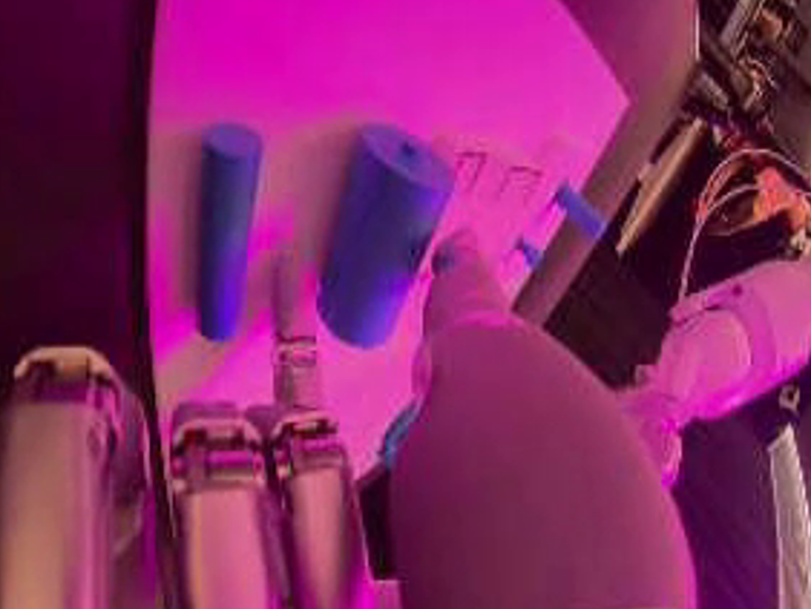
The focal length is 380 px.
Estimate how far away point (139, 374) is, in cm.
11.8
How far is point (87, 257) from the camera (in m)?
0.08
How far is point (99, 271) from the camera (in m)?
0.09
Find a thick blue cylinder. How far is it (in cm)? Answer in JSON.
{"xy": [383, 236], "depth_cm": 11.5}
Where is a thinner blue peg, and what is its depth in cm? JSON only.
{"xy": [225, 231], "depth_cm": 8.9}
